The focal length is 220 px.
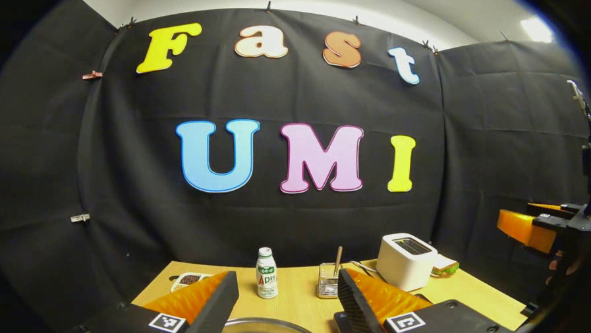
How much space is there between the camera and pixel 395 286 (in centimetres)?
53.0

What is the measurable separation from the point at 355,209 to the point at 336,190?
13.7 centimetres

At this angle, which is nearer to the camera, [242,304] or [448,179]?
[242,304]

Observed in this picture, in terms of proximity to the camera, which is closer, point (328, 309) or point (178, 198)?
point (328, 309)

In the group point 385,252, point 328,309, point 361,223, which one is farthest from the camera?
point 361,223

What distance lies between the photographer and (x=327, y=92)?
2.913ft

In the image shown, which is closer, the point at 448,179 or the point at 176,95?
the point at 176,95

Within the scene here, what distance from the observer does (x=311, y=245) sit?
0.831m

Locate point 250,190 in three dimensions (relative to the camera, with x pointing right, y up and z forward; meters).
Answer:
(-0.175, -0.107, 0.796)

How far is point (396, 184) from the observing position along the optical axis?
930mm

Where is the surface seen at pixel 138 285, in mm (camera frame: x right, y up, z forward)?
(-735, -631, 625)

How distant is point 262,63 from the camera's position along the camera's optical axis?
83.2 cm

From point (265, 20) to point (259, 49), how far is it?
264mm

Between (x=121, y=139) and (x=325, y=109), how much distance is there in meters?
0.908

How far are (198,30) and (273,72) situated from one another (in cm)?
50.8

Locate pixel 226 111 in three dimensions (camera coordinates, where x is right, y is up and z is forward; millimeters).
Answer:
(-274, 255, 787)

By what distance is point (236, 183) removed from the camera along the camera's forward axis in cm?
78.0

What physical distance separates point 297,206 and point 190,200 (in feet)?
1.413

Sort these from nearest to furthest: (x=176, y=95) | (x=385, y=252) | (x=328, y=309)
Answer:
(x=328, y=309), (x=385, y=252), (x=176, y=95)

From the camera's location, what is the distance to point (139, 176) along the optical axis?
27.14 inches

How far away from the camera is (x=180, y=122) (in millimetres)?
743

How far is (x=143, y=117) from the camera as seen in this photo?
0.704 m

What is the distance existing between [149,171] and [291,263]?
2.412ft
